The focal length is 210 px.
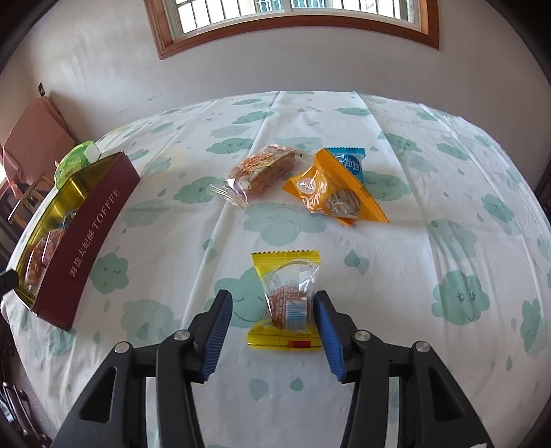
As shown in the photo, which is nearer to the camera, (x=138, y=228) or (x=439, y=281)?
(x=439, y=281)

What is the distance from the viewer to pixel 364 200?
0.442ft

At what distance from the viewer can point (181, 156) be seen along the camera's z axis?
0.273 metres

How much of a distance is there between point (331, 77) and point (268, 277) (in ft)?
3.690

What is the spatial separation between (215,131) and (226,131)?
0.96 inches

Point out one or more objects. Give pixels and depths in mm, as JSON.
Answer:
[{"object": "yellow-edged snack", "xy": [287, 299], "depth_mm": 106}, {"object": "tin", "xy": [92, 220], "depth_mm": 174}]

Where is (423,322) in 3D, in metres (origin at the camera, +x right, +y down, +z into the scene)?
(0.101, 0.055, 0.106)

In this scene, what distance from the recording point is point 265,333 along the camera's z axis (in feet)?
0.364

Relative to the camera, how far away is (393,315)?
0.114 m

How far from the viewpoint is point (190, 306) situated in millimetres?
136

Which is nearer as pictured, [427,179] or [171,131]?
[427,179]

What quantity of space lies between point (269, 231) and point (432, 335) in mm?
145

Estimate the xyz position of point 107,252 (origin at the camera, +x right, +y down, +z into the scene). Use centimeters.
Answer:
(-17.8, 1.5, 18.0)

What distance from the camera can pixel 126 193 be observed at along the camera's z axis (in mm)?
229

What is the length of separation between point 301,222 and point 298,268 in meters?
0.060

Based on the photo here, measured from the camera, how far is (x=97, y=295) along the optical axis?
149 millimetres

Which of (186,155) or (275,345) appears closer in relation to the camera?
(275,345)

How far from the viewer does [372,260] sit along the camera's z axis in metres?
0.140
